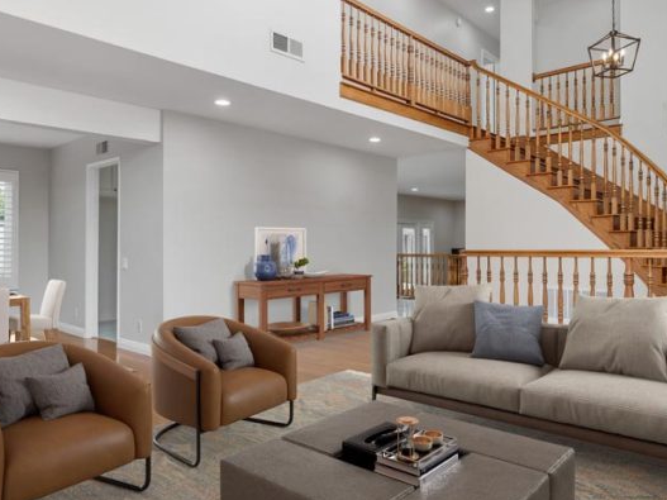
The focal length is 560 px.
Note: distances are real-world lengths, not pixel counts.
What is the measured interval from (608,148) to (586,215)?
980 millimetres

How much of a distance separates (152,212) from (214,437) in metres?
3.05

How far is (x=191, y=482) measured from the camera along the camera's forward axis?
2.78 meters

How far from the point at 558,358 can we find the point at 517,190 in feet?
13.3

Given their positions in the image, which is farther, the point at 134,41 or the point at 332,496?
the point at 134,41

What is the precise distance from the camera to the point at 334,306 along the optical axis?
7.82 meters

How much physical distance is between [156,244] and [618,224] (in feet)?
16.6

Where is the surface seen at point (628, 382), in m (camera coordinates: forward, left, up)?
(2.98, -1.55, -0.70)

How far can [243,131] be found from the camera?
637cm

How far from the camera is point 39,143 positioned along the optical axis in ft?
24.6

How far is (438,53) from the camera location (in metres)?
7.51

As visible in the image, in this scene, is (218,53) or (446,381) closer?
(446,381)

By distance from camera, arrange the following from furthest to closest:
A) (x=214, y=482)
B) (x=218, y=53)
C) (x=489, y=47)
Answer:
(x=489, y=47) → (x=218, y=53) → (x=214, y=482)

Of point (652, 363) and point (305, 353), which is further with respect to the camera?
point (305, 353)

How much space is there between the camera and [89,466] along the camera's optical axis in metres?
2.37

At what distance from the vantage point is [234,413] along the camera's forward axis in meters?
3.11

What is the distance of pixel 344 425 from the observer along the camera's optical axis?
2438 mm

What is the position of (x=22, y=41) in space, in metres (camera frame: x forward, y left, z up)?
(3.69, 2.06, 1.38)

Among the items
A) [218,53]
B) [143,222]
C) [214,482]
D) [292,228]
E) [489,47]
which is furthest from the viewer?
[489,47]

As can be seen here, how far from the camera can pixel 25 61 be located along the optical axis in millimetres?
4135

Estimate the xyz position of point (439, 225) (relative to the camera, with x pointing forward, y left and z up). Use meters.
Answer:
(15.10, -2.84, 0.65)

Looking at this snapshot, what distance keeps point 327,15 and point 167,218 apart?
251cm

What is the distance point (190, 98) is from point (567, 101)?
5.80m
